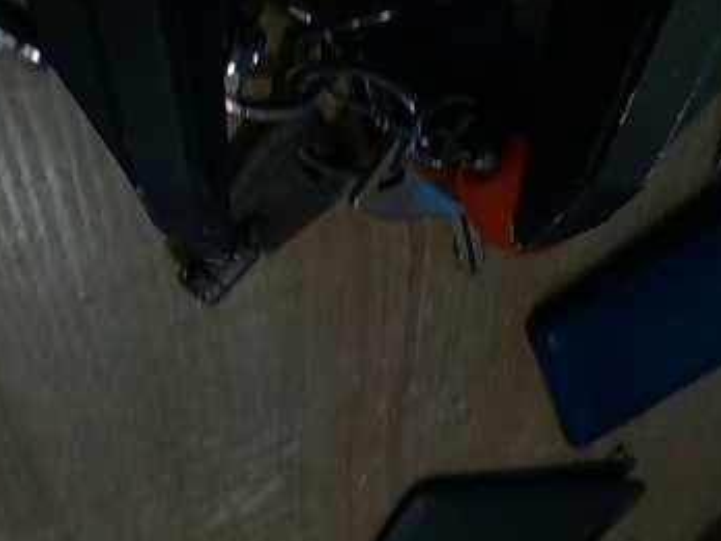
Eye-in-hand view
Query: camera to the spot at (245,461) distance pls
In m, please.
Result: 0.195 m
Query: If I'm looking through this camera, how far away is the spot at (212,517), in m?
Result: 0.203 m
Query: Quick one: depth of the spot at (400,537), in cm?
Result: 24.6 cm
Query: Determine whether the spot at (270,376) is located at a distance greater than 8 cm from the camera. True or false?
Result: True
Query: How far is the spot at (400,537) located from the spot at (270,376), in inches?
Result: 3.7 in
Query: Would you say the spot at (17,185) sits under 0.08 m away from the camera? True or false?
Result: False
